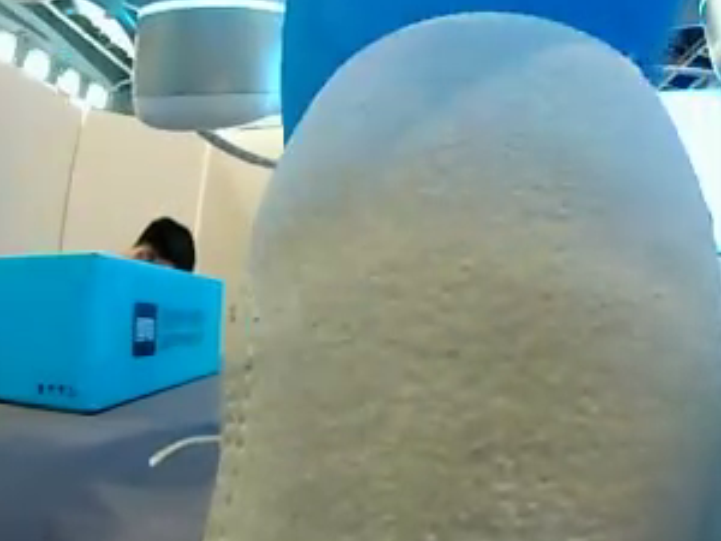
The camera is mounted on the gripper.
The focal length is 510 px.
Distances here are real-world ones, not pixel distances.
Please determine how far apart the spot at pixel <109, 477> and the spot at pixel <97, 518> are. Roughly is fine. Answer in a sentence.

The distance separating the spot at pixel <109, 477> and the spot at pixel <97, 518> is roughly 63 mm.

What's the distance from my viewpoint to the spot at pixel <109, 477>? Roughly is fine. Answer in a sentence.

Looking through the camera, the spot at pixel <109, 477> is about 250 mm away.

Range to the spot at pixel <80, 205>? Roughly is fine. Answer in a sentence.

Relative to the camera, the spot at pixel <80, 205> sits at a depth of 2356 mm.

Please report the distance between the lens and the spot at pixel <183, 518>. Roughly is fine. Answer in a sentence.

Measured from the camera, the spot at pixel <183, 518> is 207 mm away.

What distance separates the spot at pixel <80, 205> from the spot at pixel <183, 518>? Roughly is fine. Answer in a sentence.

Going straight from the spot at pixel <80, 205> to the spot at pixel <183, 518> covers 2600 mm.

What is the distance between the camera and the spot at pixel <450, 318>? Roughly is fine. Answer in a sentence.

The spot at pixel <450, 318> lies at roughly 45 mm from the camera.

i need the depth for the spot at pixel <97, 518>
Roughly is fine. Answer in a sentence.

The camera depth at the spot at pixel <97, 518> is 192 mm.

